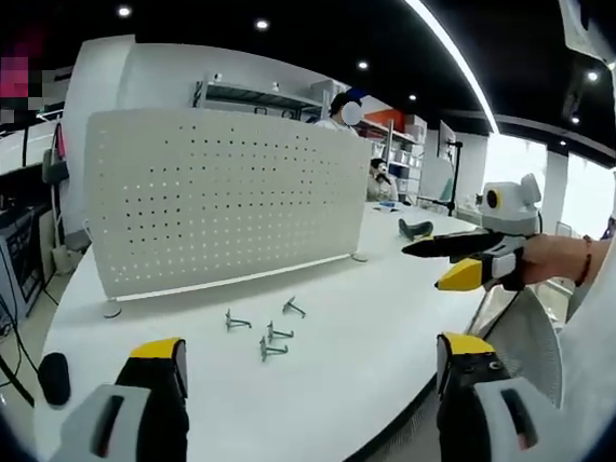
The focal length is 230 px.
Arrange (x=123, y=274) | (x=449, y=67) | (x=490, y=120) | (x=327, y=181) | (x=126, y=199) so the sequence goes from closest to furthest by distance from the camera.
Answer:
(x=126, y=199) → (x=123, y=274) → (x=327, y=181) → (x=449, y=67) → (x=490, y=120)

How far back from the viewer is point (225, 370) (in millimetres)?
264

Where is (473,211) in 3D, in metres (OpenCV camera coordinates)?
(2.433, -0.299, 2.705)

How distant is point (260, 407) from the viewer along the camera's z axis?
0.216 metres

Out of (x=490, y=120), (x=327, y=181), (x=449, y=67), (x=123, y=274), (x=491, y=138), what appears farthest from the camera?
(x=491, y=138)

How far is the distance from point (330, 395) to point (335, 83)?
337.6 cm

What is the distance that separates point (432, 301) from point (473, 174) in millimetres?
5540

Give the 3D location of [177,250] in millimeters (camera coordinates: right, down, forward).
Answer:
(-261, 40, 404)

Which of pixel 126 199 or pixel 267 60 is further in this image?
pixel 267 60

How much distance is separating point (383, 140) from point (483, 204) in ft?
13.687

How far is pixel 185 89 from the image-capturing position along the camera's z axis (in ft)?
6.728

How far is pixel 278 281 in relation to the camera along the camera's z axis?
1.750ft

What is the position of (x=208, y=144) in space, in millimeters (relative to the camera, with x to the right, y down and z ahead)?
(-188, -164, 380)

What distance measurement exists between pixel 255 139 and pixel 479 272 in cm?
44.2

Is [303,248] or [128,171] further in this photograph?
[303,248]

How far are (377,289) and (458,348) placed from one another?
473 mm

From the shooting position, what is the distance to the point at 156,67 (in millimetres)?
1709

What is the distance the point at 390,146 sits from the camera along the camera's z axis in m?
3.570

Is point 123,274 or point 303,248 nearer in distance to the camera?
point 123,274

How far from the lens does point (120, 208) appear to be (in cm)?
31.0

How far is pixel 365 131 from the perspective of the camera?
3.756 meters

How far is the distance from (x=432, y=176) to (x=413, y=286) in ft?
16.411

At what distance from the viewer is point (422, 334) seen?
1.208ft
